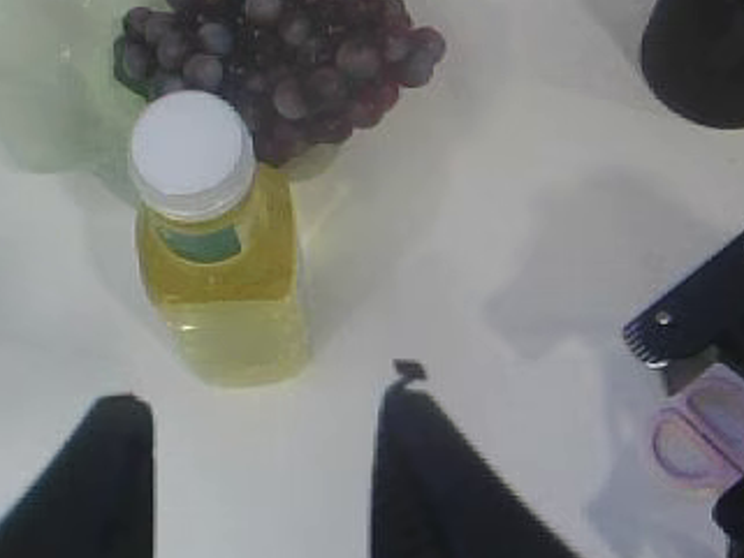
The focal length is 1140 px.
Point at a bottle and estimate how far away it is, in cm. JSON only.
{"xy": [219, 235], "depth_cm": 39.5}
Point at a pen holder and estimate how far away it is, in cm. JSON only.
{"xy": [728, 61], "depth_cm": 51.6}
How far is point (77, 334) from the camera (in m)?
0.561
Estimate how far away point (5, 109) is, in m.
0.559
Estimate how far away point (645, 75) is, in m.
0.582
